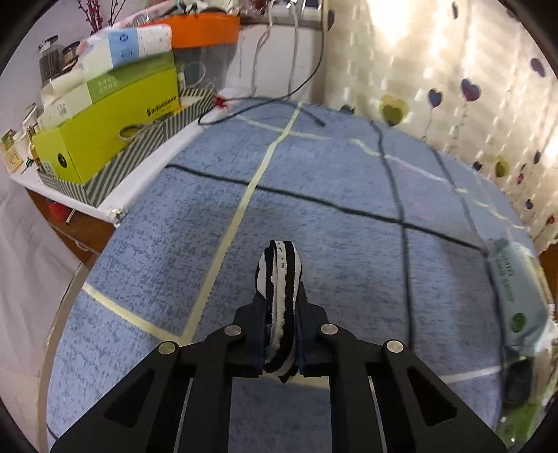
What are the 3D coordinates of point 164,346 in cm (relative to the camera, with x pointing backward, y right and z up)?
(-6.4, -4.2, -4.2)

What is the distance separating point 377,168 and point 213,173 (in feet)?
0.707

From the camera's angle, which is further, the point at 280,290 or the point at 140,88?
the point at 140,88

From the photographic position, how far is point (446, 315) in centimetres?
14.2

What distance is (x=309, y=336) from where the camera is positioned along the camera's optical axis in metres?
0.076

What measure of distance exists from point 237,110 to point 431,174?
364 millimetres

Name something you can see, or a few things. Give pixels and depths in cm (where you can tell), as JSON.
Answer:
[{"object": "blue checked tablecloth", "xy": [314, 181], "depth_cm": 22.7}, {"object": "black-and-white striped sock", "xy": [279, 275], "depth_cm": 10.9}, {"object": "black cable", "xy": [275, 99]}]

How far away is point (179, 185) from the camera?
0.660 feet

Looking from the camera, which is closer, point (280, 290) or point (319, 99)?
point (280, 290)

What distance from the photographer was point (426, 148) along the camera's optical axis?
0.364 metres

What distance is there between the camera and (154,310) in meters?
0.127

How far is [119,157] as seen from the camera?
0.193m

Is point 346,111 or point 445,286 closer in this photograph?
point 445,286

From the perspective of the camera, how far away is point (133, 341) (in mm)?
110

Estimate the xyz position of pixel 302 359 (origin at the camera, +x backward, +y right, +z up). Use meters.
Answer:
(-0.067, 0.009, -0.045)

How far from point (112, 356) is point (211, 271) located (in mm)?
105

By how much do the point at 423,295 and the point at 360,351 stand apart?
13.8cm

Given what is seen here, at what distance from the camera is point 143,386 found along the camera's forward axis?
0.046m
